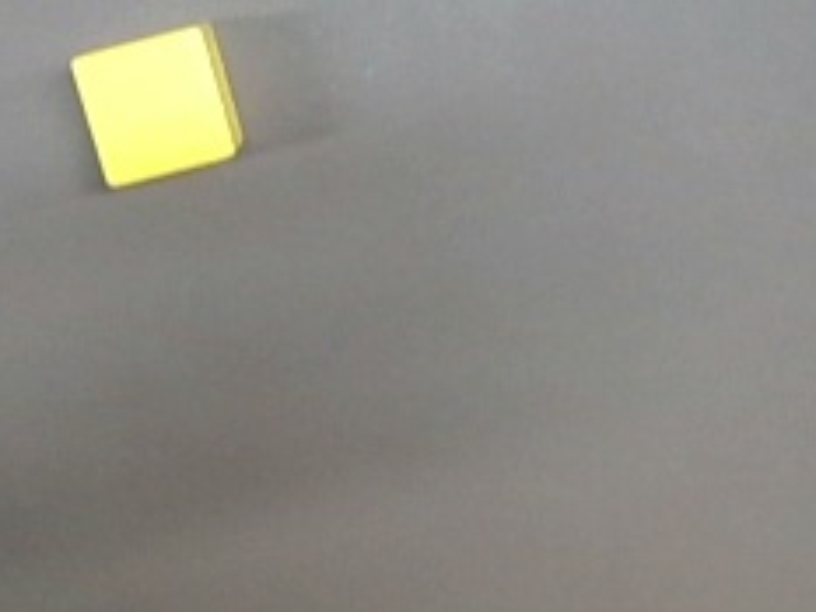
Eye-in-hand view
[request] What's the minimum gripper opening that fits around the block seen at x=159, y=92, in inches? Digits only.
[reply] 2.1
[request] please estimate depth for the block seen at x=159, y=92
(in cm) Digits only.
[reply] 51.0
